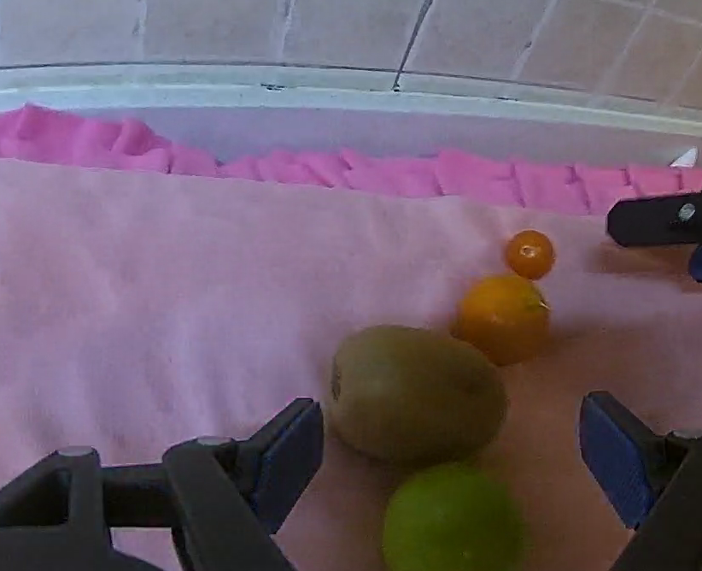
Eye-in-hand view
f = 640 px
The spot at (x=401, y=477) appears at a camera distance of 22 cm.
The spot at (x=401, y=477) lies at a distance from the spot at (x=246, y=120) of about 20 cm.
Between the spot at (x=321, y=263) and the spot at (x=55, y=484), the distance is 20 cm.
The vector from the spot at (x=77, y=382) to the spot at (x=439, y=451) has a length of 13 cm.
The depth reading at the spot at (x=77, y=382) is 21 cm.
